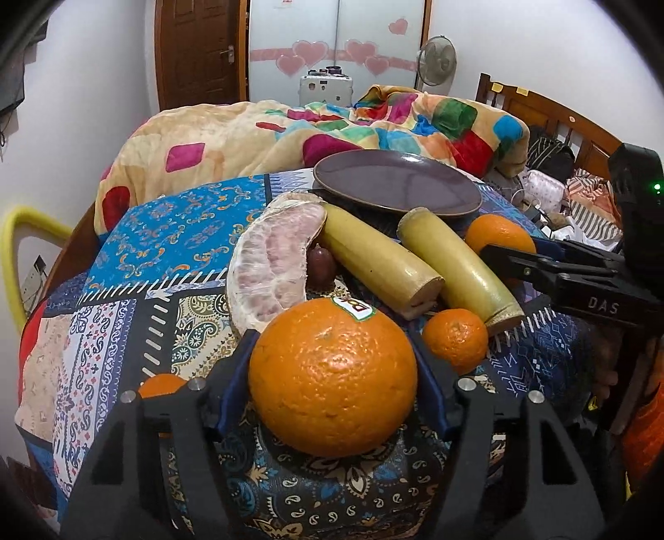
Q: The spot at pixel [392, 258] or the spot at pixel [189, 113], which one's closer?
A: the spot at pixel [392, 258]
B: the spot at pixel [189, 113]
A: A: the spot at pixel [392, 258]
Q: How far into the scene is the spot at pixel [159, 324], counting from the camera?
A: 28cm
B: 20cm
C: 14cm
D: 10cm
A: C: 14cm
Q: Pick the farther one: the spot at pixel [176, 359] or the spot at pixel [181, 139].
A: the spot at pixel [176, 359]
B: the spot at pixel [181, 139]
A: B: the spot at pixel [181, 139]
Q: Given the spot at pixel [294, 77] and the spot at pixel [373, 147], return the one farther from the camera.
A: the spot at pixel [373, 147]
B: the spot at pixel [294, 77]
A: B: the spot at pixel [294, 77]
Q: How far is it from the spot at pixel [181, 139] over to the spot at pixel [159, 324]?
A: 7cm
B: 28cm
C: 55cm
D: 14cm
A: C: 55cm
